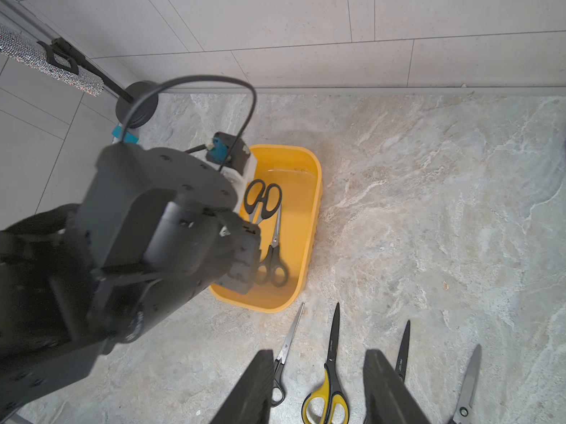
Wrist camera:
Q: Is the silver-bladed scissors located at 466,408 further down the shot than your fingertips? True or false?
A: True
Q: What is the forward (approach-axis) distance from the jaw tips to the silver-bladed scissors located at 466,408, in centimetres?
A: 12.3 cm
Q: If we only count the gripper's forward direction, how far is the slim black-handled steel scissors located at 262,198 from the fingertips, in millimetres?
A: 371 mm
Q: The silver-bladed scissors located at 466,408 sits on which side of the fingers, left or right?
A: Right
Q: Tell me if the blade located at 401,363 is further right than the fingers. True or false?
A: True
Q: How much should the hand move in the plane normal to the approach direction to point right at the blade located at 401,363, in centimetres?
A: Right: 12.0 cm, down: 24.0 cm
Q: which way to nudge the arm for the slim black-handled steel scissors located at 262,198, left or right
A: Left
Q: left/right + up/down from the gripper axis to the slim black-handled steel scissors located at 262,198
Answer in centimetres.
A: Left: 11.0 cm, down: 8.1 cm
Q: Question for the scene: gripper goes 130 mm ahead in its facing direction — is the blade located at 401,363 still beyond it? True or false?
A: True
